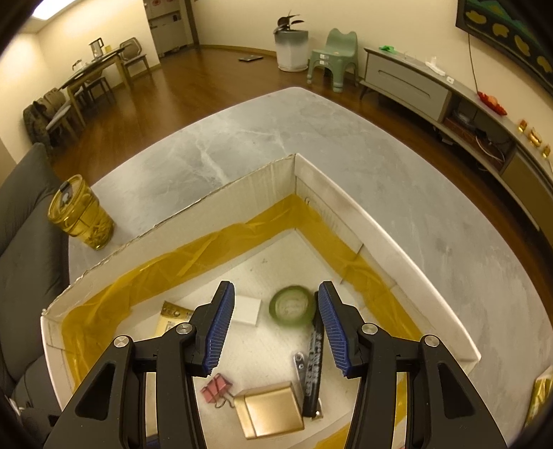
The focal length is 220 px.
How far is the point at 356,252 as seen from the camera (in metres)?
0.166

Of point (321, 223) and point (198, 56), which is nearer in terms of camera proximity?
point (321, 223)

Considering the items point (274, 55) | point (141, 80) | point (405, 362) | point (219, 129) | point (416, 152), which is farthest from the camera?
point (141, 80)

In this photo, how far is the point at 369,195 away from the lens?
299 millimetres

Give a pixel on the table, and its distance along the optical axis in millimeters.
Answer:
(312, 136), 383 millimeters

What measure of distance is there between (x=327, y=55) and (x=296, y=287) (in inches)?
67.53

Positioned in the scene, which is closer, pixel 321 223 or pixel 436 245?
pixel 321 223

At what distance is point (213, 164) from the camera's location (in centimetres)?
35.7

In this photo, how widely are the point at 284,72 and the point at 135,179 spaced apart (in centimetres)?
202.4

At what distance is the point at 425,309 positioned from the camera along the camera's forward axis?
112 mm

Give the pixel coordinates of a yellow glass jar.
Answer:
[81,218]

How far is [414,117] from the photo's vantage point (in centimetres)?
126.0

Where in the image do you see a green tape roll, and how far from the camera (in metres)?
(292, 307), 0.220 metres

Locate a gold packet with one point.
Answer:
[546,389]

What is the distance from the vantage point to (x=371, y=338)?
69 millimetres

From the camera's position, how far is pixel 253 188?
0.574 feet

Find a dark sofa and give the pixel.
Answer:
[14,243]

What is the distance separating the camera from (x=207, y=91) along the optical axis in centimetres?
164.4

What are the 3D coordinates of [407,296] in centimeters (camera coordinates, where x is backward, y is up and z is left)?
(-12.6, -4.9, -9.1)

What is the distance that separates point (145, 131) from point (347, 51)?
171.4 cm

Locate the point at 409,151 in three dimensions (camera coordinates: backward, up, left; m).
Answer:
(-0.356, 0.145, -0.259)

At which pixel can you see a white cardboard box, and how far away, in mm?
[384,257], 134 mm

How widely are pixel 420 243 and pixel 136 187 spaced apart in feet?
1.560
